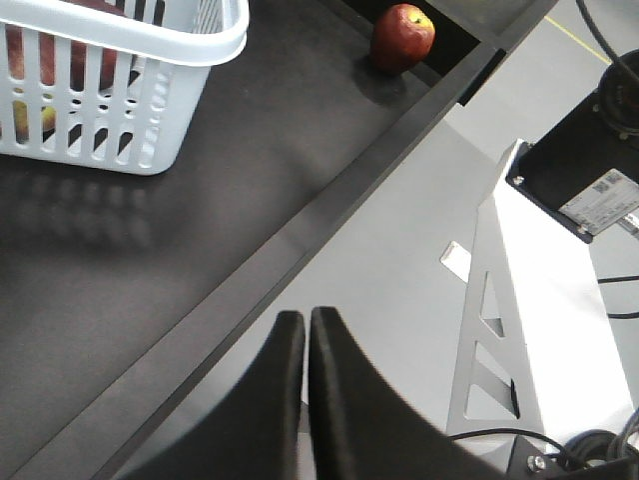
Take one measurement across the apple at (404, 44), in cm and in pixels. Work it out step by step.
Physical size ≈ 7.3 cm
Endpoints: (378, 19), (420, 60)
Apparent size = √((420 − 378)² + (60 − 19)²) = 59 px
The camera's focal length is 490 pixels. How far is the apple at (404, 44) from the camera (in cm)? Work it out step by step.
Distance from the camera = focal length × physical size / apparent size = 490 × 7.3 / 59 = 60.6 cm
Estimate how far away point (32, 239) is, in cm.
33.6
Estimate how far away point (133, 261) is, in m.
0.354
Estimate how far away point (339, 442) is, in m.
0.066
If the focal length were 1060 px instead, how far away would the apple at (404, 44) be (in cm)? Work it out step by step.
Distance from the camera = focal length × physical size / apparent size = 1060 × 7.3 / 59 = 131.2 cm
